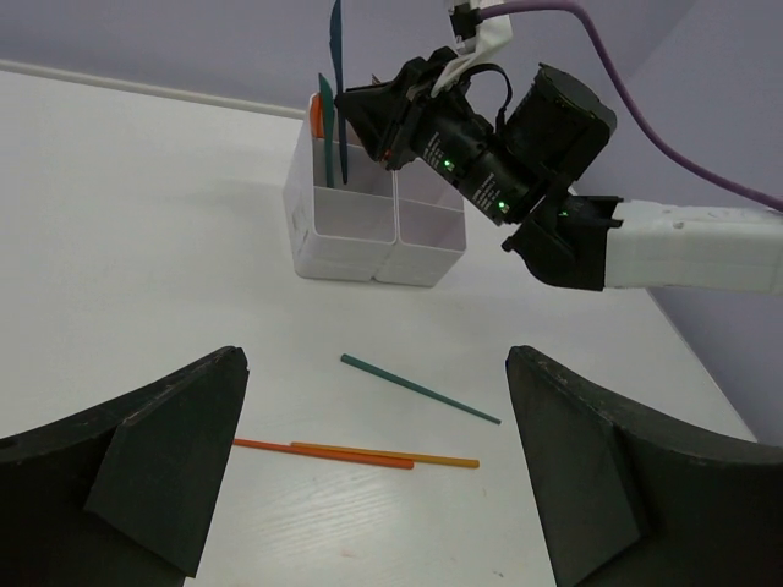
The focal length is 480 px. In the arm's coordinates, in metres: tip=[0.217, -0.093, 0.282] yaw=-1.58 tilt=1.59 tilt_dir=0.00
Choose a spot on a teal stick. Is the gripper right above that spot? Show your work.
Teal stick: pixel (346, 360)
Where the gripper would land: (232, 552)
Gap right in the picture ≈ 0.075 m
Gap up in the picture ≈ 0.185 m
Picture right, in the arm's axes = (cos(yaw), sin(yaw)) = (cos(-1.58), sin(-1.58)) = (-0.009, -1.000)
Picture up, in the arm's axes = (-sin(yaw), cos(yaw)) = (1.000, -0.009)
Move = gap right × picture right + gap up × picture up = 0.075 × (-0.009, -1.000) + 0.185 × (1.000, -0.009) = (0.184, -0.077) m
Goal = tip + move = (0.217, -0.093) + (0.184, -0.077) = (0.401, -0.170) m
Length of the move = √(0.184² + (-0.077)²) = 0.199 m
Lined up (within 0.02 m)? 0.199 ≥ 0.02, so no
